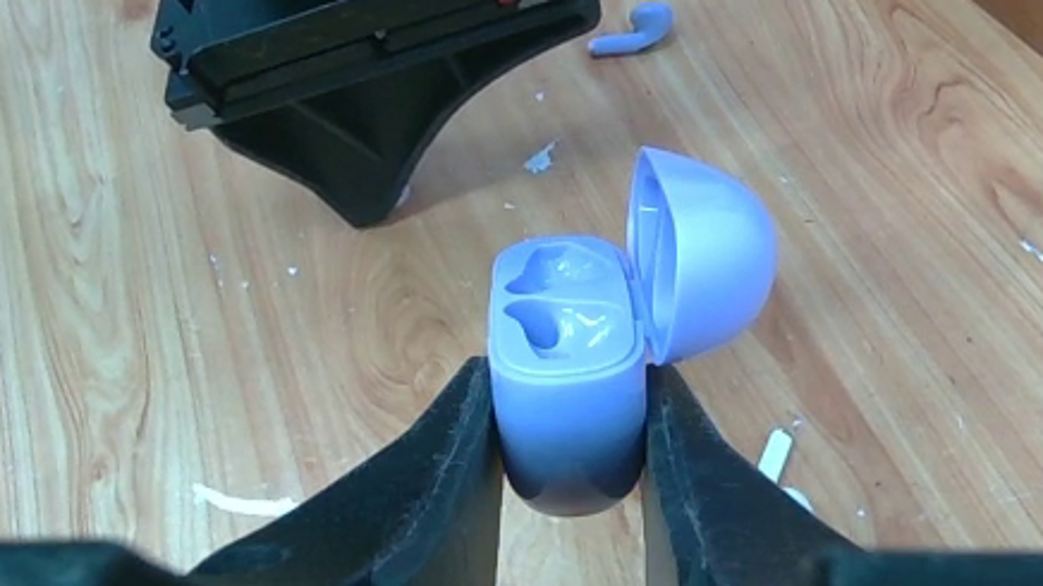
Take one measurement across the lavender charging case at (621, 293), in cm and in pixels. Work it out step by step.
Physical size ≈ 4.7 cm
Opposite edges: (504, 456), (714, 167)
Size in pixels = √((714 - 504)² + (456 - 167)²) = 357 px
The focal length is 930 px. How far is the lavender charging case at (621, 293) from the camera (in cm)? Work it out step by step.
Depth = focal length × physical size / size in pixels = 930 × 4.7 / 357 = 12.2 cm
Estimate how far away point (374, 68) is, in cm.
21.3
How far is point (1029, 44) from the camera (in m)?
0.338
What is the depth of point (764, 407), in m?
0.263
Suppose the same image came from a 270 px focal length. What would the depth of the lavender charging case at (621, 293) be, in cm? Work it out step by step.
Depth = focal length × physical size / size in pixels = 270 × 4.7 / 357 = 3.6 cm
